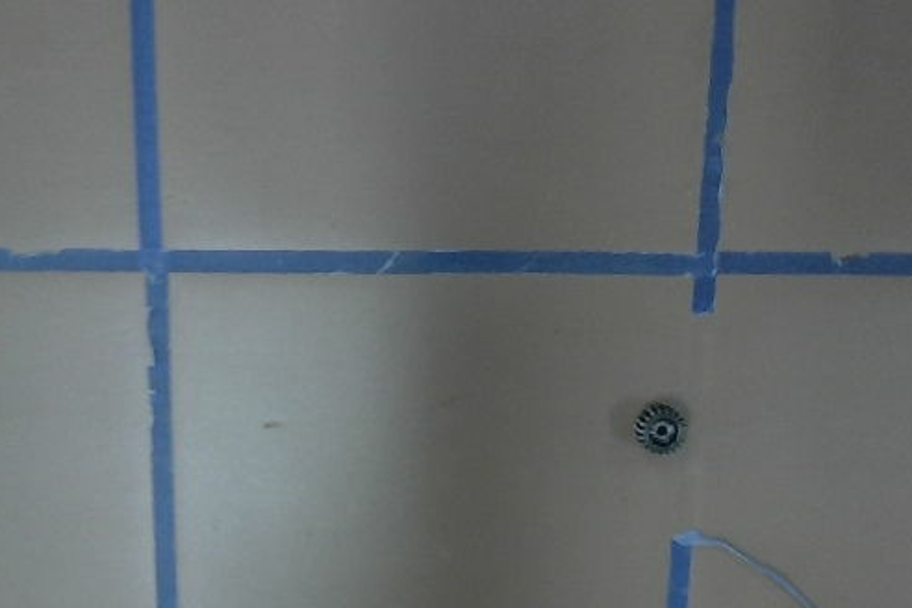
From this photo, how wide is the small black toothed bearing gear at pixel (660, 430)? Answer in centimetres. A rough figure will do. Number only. 2
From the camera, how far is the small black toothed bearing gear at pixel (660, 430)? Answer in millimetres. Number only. 391
